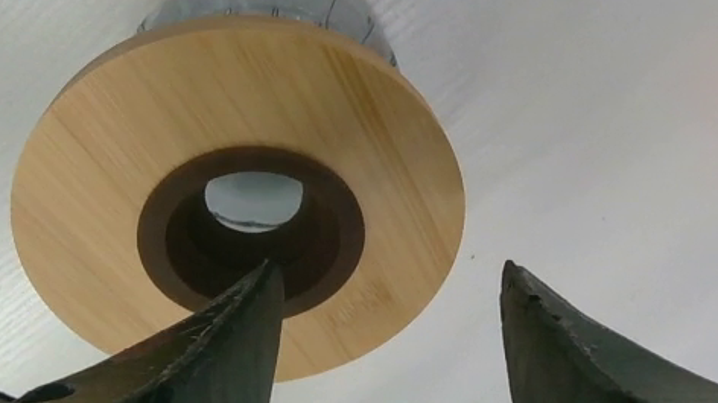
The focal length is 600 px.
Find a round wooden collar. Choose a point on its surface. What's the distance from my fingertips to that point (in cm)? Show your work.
Where the fingertips would meet: pixel (392, 276), depth ≈ 14.9 cm
Round wooden collar: pixel (192, 102), depth ≈ 13.7 cm
Forward = object depth - fingertip depth = 13.7 - 14.9 = -1.2 cm
Right of the fingertips ≈ -4.6 cm
Down from the fingertips ≈ -4.2 cm
Distance = √(forward² + right² + down²) = √((-1.2)² + (-4.6)² + (-4.2)²) = 6.3 cm
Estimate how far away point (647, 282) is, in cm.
38.0
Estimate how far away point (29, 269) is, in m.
0.154
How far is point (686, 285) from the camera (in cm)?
39.1
